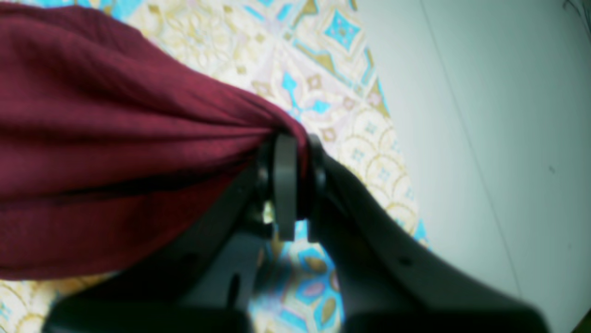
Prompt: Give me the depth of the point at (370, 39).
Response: 9.2 inches.

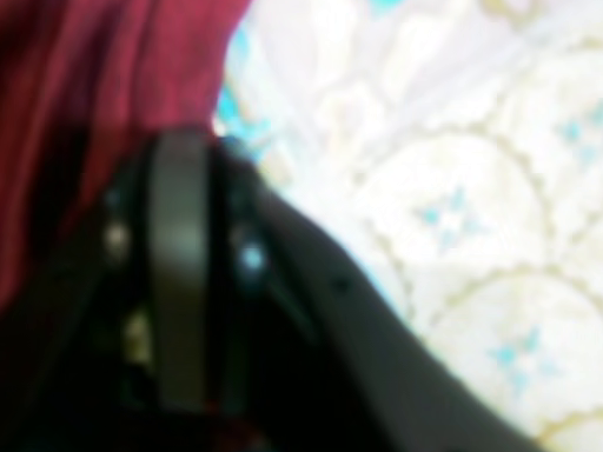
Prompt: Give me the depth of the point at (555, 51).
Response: 4.3 inches.

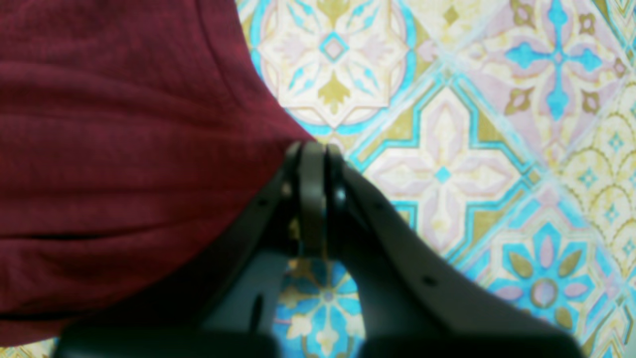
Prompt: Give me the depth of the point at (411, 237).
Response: 2.8 inches.

